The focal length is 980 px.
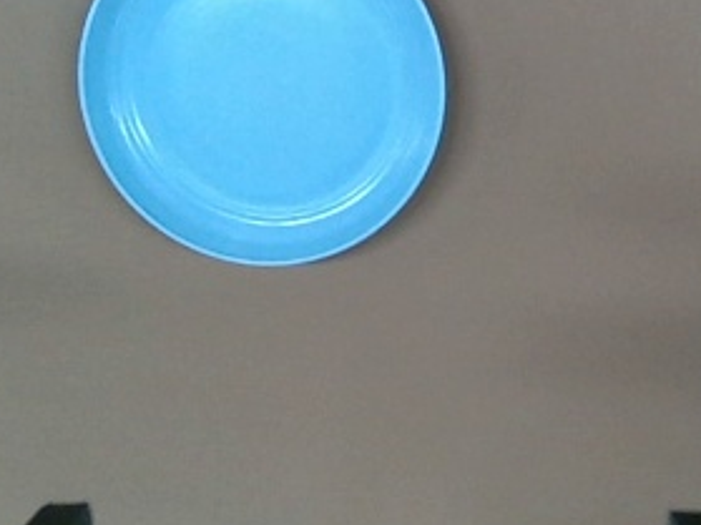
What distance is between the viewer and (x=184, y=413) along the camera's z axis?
621 millimetres

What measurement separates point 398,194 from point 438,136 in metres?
0.040

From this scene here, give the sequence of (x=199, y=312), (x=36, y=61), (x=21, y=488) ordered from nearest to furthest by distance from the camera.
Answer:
1. (x=36, y=61)
2. (x=199, y=312)
3. (x=21, y=488)

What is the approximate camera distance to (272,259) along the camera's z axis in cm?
56.1

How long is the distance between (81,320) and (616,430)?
331mm

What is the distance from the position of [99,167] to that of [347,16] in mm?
171

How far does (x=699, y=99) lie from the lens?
0.522 metres

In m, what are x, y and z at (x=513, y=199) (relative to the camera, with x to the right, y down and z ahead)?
(0.094, -0.036, 0.553)

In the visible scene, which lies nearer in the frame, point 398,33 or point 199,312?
point 398,33

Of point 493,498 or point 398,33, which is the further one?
point 493,498

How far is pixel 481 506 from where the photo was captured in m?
0.617

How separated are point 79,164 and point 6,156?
4.3 centimetres

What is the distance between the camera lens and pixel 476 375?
0.590 meters

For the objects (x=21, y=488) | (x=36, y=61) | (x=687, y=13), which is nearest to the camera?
(x=687, y=13)

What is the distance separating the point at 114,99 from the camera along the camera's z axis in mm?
550

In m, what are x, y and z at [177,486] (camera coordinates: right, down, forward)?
(-0.107, 0.139, 0.637)

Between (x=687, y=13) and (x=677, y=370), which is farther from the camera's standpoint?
(x=677, y=370)

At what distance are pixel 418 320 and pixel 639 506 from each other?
0.184 metres

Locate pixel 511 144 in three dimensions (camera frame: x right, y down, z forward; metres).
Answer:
(0.091, -0.067, 0.543)

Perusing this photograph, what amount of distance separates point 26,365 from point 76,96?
17.1 cm

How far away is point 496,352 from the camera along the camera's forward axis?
584 millimetres

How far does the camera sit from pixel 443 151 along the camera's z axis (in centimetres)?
54.9

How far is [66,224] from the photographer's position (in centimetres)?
59.1
